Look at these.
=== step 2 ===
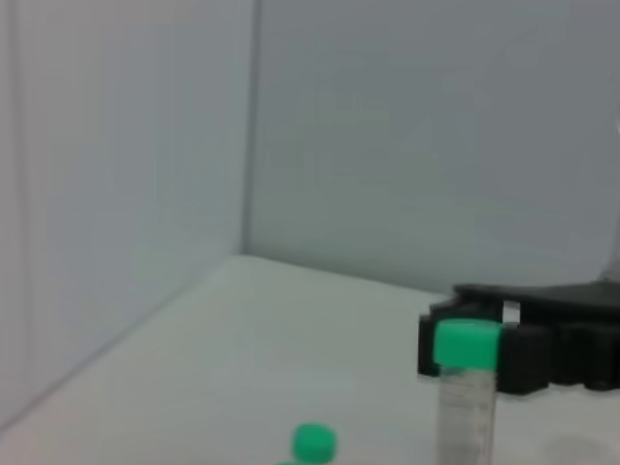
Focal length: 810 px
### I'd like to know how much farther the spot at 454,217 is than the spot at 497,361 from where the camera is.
506 mm

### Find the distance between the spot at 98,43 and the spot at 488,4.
379 mm

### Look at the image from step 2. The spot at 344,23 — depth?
818 mm

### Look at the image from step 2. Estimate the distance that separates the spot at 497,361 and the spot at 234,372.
373 mm

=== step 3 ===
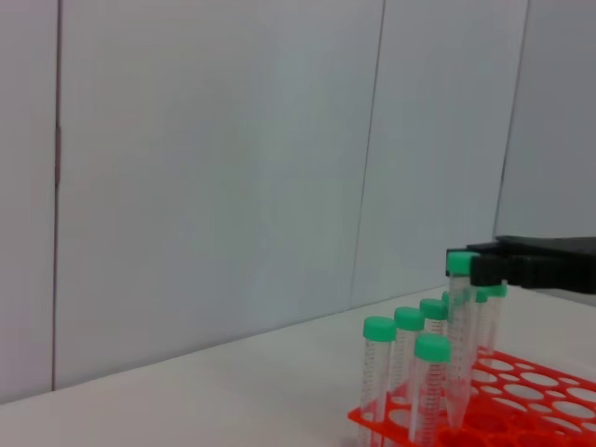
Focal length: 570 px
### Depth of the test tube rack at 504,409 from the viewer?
403 mm

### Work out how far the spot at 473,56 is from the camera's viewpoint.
857 mm

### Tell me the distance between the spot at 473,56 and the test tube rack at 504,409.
607 mm

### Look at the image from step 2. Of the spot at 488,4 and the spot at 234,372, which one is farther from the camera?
The spot at 488,4

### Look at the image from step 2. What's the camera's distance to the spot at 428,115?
816 mm

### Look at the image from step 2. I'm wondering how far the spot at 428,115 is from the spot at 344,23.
124 mm

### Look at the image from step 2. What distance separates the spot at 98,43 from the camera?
571 mm

